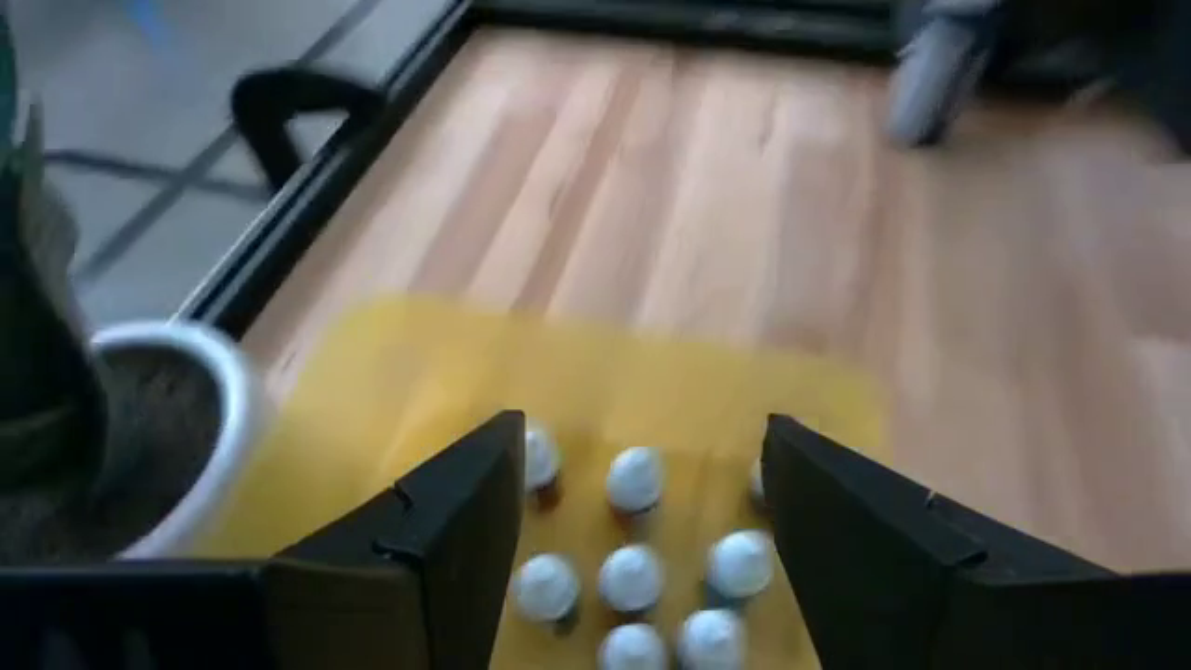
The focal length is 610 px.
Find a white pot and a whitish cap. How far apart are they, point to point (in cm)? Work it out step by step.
White pot: pixel (196, 341), depth: about 19.9 cm
Whitish cap: pixel (629, 574), depth: about 18.3 cm
Gap across the image: about 16.0 cm
Depth gap = 19.9 - 18.3 = 1.6 cm
Distance = sqrt(gap across the image^2 + depth gap^2) = sqrt(16.0^2 + 1.6^2) = 16.1 cm
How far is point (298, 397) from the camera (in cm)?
20.6
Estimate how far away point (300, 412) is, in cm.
20.6
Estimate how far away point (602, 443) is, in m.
0.254
